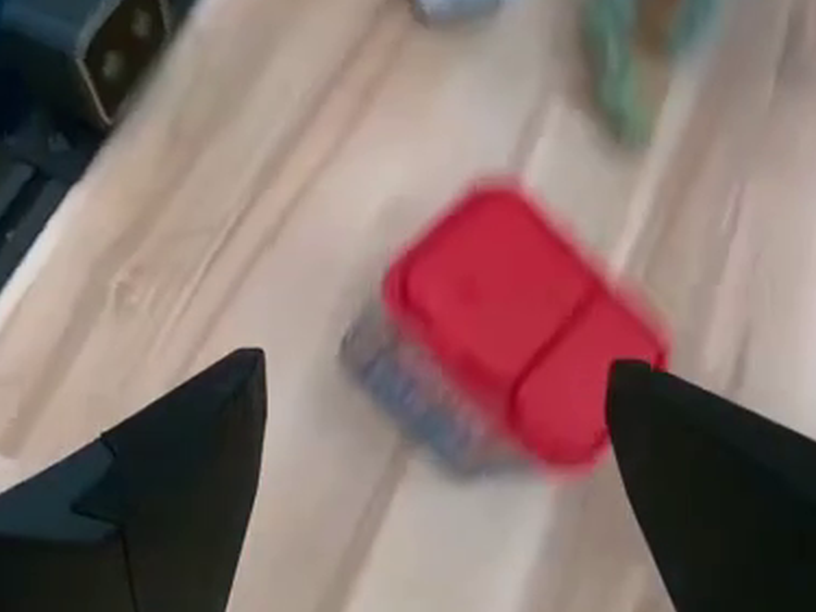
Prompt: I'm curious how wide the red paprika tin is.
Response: 6.2 centimeters.

